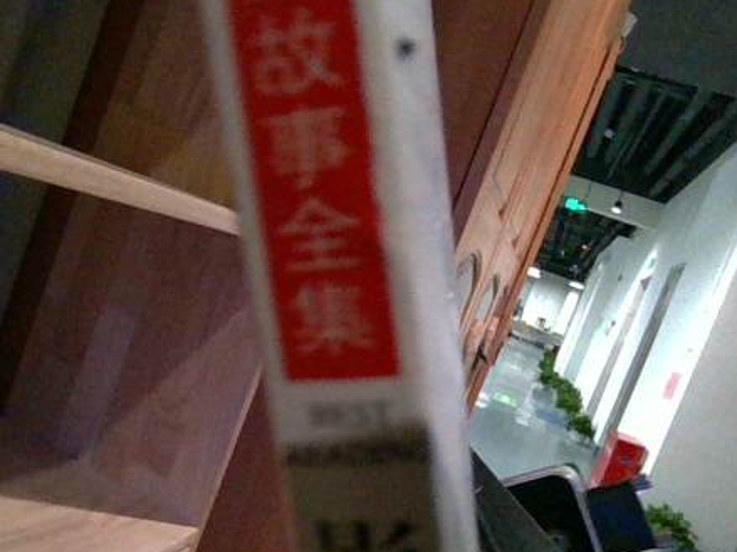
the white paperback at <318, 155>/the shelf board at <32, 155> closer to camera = the white paperback
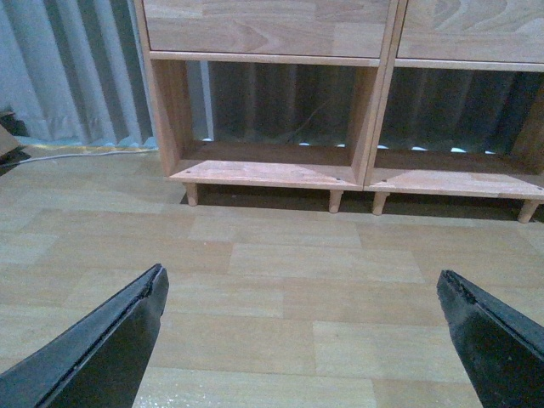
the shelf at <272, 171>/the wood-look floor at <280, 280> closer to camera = the wood-look floor
